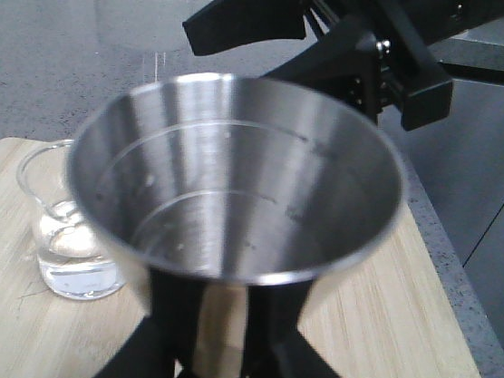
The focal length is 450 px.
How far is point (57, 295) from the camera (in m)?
0.215
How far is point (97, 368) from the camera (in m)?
0.187
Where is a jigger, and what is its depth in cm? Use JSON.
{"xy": [233, 192], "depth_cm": 11.6}
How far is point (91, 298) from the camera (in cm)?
21.4
